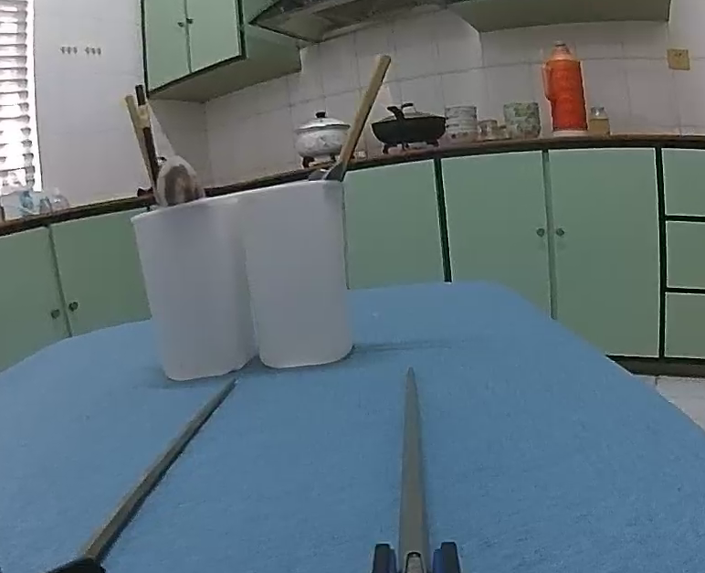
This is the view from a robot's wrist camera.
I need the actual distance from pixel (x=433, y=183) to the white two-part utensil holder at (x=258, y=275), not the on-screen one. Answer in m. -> ~1.592 metres
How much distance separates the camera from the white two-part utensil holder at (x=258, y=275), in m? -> 0.375 metres.
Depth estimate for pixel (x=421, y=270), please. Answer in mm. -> Approximately 1975 millimetres.
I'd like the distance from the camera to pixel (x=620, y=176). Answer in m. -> Maybe 1.587 metres.
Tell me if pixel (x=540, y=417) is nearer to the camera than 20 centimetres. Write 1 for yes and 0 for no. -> 0
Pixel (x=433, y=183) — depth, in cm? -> 189.3 centimetres, roughly.
